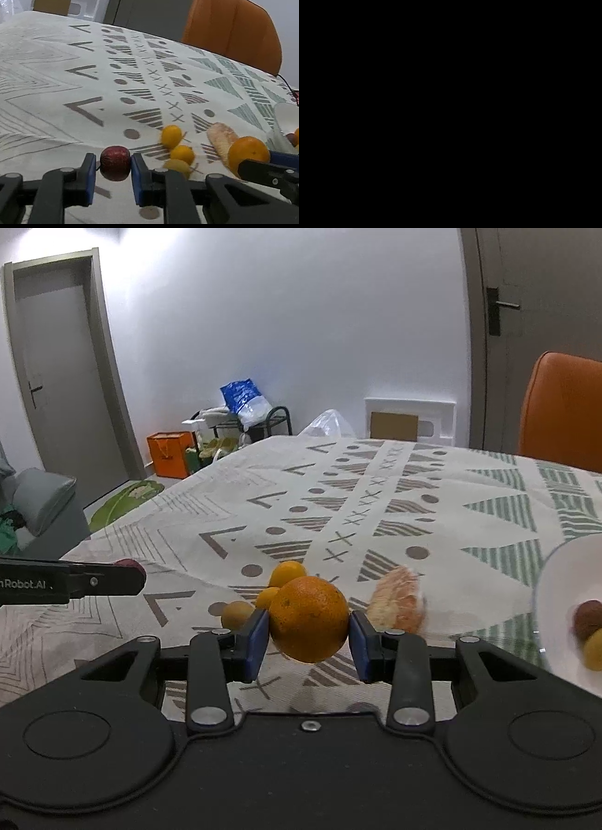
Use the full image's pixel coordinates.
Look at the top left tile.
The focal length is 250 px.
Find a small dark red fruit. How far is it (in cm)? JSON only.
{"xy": [115, 160], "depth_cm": 13.8}
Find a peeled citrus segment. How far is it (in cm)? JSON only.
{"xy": [221, 141], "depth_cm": 28.0}
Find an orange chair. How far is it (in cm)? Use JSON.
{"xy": [231, 27], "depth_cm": 81.5}
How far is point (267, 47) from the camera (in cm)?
82.1
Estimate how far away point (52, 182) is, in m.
0.089
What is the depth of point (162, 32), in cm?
177.0
